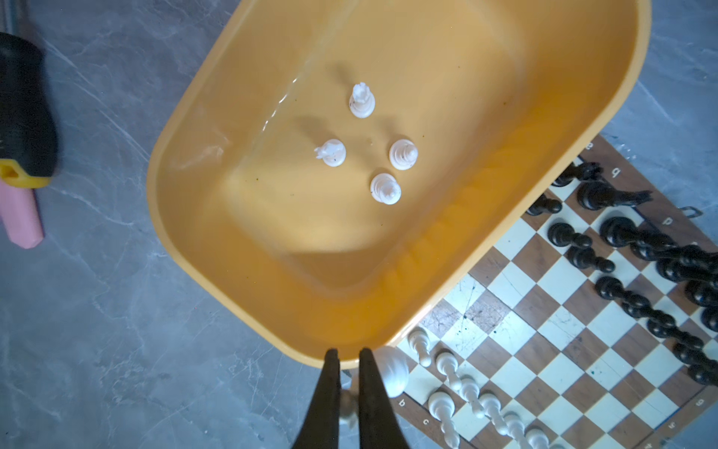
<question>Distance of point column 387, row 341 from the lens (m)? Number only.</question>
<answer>0.141</answer>
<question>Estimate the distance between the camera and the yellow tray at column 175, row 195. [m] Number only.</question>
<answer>0.146</answer>
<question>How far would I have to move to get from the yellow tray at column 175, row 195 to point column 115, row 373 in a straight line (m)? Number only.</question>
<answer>0.208</answer>
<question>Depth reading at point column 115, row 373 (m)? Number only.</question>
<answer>0.234</answer>
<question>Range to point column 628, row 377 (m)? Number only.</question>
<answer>0.193</answer>
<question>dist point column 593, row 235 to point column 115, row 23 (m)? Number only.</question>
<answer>0.371</answer>
